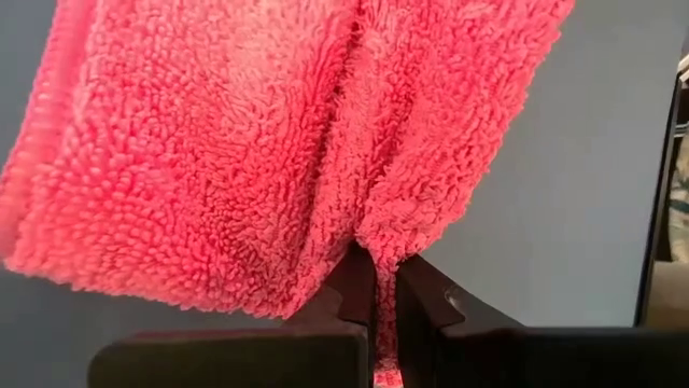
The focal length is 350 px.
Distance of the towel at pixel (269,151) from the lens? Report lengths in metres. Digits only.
0.103
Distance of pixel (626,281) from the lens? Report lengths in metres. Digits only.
0.185
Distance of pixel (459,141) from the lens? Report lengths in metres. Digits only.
0.088
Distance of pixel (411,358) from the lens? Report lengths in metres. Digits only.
0.074
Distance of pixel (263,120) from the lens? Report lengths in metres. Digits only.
0.102
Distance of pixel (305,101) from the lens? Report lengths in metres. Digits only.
0.104
